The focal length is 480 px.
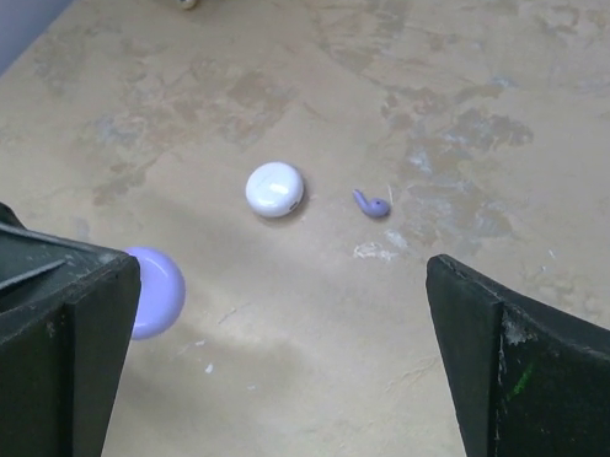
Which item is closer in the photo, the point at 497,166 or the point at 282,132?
the point at 497,166

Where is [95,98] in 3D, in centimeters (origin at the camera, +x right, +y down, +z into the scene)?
(-23.8, -14.7, 53.3)

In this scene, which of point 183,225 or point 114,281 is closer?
point 114,281

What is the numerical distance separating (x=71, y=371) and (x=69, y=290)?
0.019 metres

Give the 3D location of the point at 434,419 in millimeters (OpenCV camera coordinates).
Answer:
(84, 124, 319)

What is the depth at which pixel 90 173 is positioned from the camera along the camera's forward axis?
48.5 centimetres

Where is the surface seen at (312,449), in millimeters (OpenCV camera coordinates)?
(5, 148, 328)

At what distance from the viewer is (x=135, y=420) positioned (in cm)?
36.4

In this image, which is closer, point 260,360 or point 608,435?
point 608,435

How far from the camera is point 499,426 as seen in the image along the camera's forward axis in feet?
0.337

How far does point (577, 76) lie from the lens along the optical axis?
0.402m

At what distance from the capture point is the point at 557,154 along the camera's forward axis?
1.237 feet

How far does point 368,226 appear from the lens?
0.388 metres

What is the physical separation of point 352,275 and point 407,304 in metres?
0.046

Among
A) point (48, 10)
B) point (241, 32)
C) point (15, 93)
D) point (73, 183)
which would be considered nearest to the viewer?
point (73, 183)

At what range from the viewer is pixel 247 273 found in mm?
395

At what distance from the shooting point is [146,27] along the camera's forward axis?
567 mm

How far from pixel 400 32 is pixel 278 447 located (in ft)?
1.260

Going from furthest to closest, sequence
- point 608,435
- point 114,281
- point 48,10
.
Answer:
1. point 48,10
2. point 114,281
3. point 608,435

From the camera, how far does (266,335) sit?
369mm

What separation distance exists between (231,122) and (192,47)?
5.09 inches

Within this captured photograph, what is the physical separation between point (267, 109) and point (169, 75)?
5.37 inches

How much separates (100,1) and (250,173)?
1.244ft
